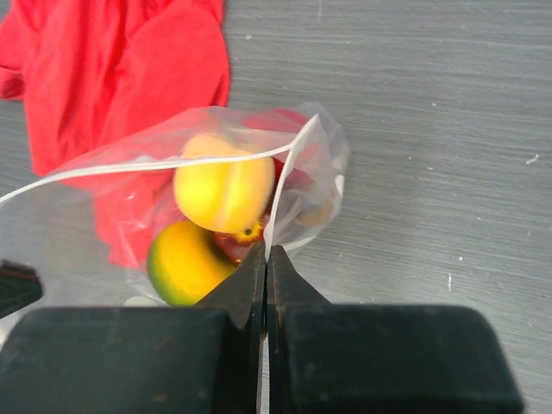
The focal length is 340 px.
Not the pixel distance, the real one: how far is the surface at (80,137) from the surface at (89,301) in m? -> 0.203m.
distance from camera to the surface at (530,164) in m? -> 0.310m.
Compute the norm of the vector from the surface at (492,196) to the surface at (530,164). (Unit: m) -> 0.043m.
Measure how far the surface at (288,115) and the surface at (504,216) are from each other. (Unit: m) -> 0.233m.
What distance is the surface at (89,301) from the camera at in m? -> 0.412m.
